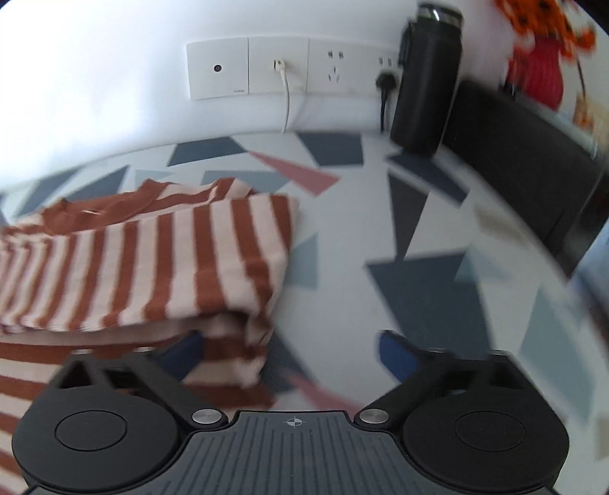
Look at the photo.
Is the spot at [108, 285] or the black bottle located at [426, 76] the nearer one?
The spot at [108, 285].
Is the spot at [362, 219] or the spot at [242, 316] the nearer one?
The spot at [242, 316].
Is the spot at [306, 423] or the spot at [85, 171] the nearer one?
The spot at [306, 423].
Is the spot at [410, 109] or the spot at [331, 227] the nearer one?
The spot at [331, 227].
